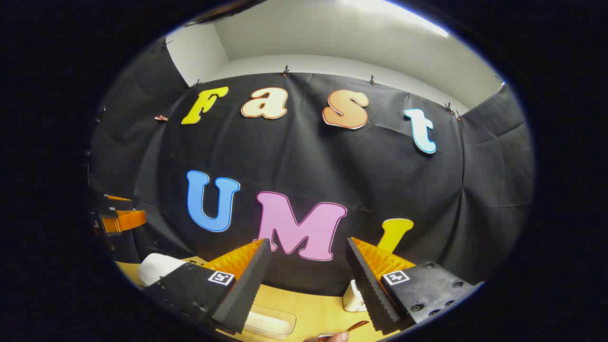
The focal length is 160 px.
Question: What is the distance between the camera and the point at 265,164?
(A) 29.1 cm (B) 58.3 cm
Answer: B

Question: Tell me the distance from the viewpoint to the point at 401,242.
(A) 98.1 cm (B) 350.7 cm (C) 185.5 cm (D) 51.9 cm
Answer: D

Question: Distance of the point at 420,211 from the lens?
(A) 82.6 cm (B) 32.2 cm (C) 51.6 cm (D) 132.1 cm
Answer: C

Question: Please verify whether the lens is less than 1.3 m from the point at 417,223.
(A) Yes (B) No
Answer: A

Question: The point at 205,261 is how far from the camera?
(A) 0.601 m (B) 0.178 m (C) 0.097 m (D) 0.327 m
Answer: A

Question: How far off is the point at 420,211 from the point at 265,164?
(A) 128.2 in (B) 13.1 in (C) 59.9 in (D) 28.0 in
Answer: D

